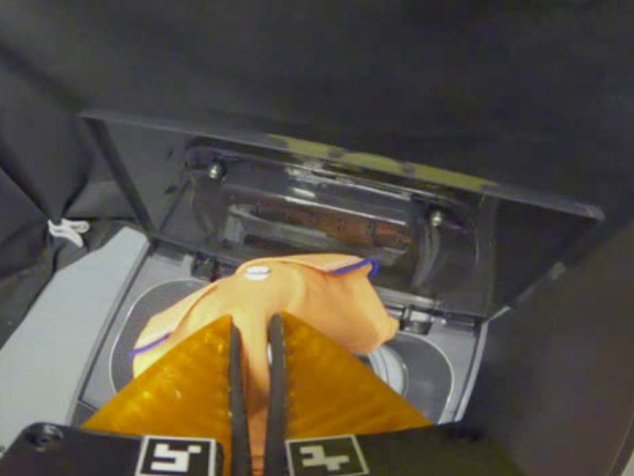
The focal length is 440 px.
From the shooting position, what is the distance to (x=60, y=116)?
2.724 feet

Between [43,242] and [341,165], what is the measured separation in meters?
1.260

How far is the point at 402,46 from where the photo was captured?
1.674ft

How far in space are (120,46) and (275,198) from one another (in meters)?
0.504

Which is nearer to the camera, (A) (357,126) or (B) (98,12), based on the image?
(B) (98,12)

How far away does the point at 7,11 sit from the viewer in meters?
0.502

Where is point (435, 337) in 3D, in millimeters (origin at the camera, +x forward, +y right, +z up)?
(412, 118, -117)

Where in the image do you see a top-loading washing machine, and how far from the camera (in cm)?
(34,357), 117.1 cm

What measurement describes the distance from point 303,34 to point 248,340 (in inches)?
20.16

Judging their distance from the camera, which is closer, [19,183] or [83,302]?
[19,183]

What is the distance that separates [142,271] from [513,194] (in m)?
0.361

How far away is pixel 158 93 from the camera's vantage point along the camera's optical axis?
696mm

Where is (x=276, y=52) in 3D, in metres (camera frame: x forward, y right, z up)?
(0.557, -0.053, 0.297)

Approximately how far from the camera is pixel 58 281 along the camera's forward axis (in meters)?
1.317

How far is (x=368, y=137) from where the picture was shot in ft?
2.386

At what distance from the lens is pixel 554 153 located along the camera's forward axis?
67.4 centimetres

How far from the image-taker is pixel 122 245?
54.30 inches

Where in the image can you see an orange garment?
[271,292]

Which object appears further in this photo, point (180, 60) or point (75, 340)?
point (75, 340)
